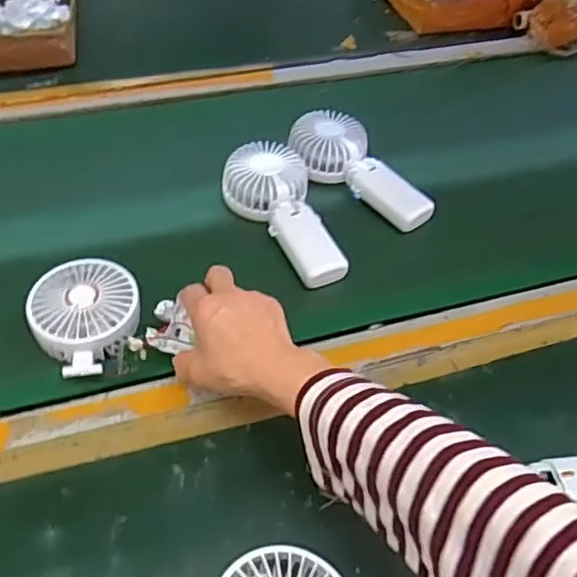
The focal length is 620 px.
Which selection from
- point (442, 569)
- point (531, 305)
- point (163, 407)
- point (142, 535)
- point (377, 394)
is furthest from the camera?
point (531, 305)

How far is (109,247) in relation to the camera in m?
0.65

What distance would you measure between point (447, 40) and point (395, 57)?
0.13 meters

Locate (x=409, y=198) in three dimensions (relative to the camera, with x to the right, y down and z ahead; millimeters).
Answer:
(125, -93, 644)

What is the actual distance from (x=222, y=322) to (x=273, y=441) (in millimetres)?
103

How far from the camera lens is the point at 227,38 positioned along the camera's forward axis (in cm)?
118.9

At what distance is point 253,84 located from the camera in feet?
2.69

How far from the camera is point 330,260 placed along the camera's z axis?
1.896 feet

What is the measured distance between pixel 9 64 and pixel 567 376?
2.536 feet

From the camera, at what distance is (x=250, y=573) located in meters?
0.37

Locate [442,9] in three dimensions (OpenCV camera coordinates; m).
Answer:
(0.239, -0.432, 0.955)

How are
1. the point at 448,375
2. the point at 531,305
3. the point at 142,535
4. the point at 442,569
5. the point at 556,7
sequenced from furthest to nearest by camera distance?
the point at 556,7 > the point at 531,305 > the point at 448,375 > the point at 142,535 > the point at 442,569

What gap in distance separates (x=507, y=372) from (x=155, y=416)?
11.72 inches

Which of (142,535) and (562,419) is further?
(562,419)

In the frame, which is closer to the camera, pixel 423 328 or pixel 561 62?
pixel 423 328

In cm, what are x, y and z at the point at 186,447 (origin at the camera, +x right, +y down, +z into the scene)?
(-7.5, 11.7, 46.0)

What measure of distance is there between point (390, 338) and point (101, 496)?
262 millimetres

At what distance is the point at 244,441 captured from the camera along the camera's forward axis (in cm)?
46.9

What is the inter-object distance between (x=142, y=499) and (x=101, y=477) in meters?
0.03

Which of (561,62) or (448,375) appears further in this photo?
(561,62)

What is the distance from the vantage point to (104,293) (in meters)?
0.51

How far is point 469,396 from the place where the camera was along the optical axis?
521 mm

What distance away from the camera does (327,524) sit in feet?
1.42
